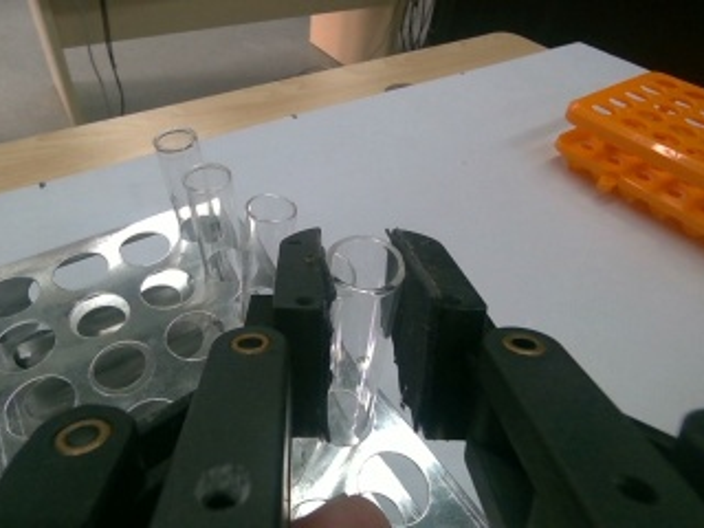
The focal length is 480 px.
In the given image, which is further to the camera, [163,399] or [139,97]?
[139,97]

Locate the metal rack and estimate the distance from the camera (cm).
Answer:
[51, 331], 14.1 cm

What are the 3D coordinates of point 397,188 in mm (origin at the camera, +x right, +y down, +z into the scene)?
(31, -54, 344)

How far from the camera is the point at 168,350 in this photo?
0.469ft

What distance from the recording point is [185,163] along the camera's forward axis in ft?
0.515

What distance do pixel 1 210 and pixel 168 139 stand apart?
0.199 m

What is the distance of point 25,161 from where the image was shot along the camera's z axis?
0.348m

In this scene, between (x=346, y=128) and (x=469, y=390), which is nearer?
(x=469, y=390)

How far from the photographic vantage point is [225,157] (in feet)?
1.137

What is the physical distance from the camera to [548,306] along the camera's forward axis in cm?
27.9

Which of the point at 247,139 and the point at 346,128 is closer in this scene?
the point at 247,139

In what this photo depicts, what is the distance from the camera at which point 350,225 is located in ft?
1.015

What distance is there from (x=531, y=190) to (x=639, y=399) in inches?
6.59

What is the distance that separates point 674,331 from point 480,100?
0.873 ft

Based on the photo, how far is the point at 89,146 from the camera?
1.216ft

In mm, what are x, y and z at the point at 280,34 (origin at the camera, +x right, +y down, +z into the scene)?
(-347, -1110, 2276)

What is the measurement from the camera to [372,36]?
6.014 feet

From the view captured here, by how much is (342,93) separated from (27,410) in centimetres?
42.4
